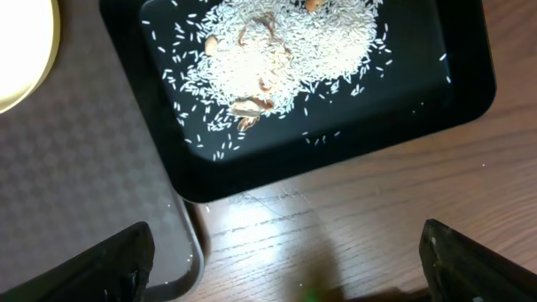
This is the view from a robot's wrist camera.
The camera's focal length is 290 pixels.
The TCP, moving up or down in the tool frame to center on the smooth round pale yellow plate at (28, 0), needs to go 8 cm up.
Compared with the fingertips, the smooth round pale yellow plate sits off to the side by 21 cm left.
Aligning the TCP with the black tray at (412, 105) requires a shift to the right.
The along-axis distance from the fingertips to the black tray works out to 18 cm.
